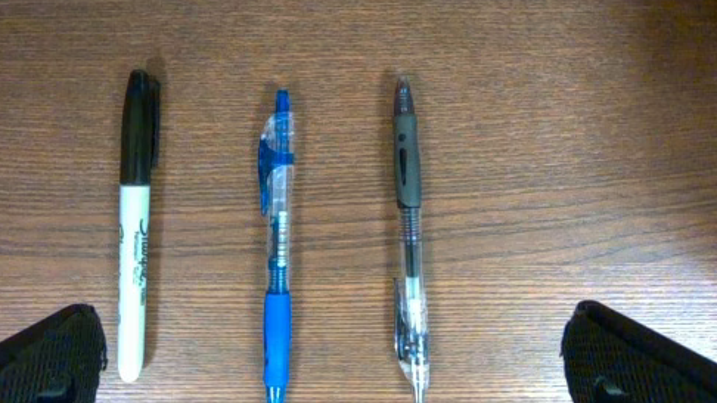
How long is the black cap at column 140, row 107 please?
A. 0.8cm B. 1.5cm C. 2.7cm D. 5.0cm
D
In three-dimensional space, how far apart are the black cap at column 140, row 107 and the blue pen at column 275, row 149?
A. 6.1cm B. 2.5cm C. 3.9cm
A
